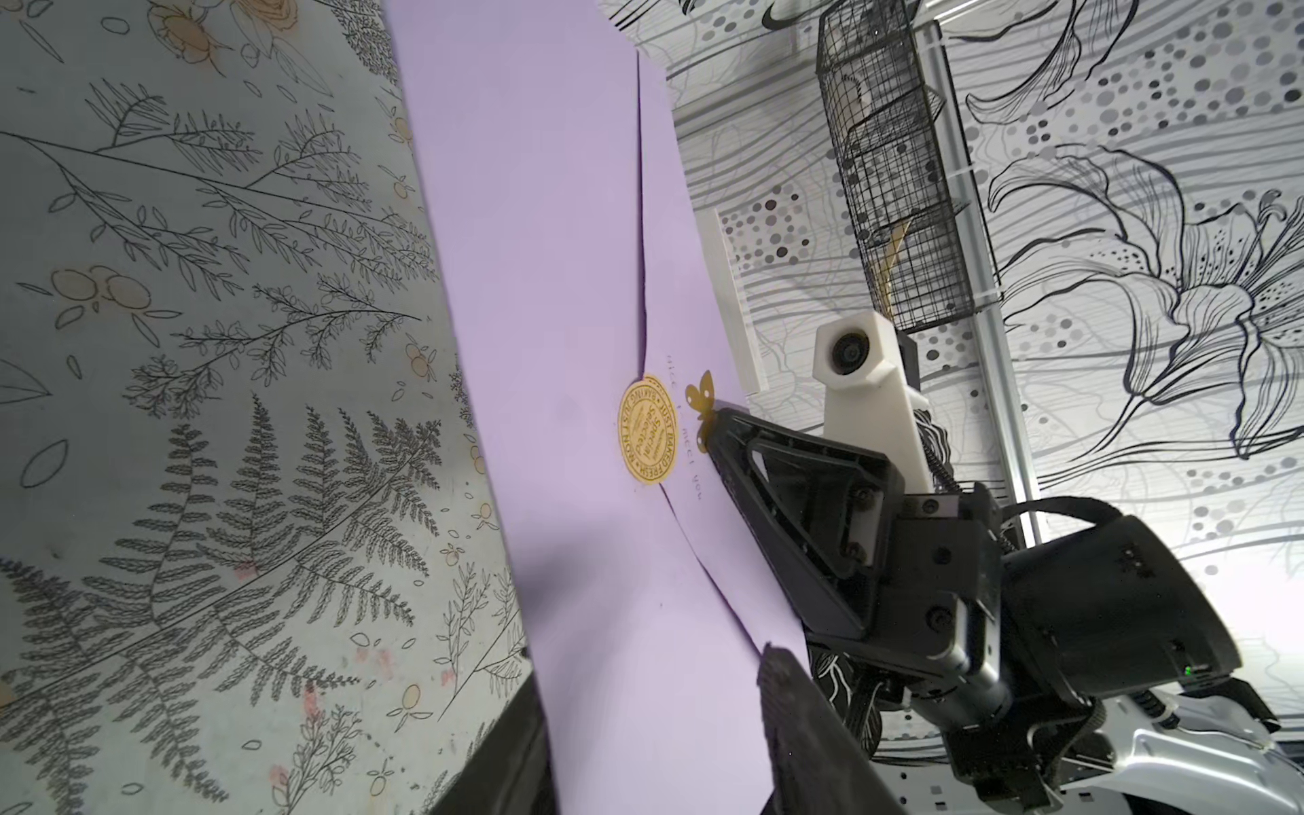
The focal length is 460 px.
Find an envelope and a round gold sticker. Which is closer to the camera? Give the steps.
Envelope: pixel (581, 301), depth ≈ 10.1 cm
Round gold sticker: pixel (649, 426), depth ≈ 12.5 cm
Compare the depths: 10.1 < 12.5
Closer: envelope
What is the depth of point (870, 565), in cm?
15.8
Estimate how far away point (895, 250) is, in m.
0.60
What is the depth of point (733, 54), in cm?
59.1
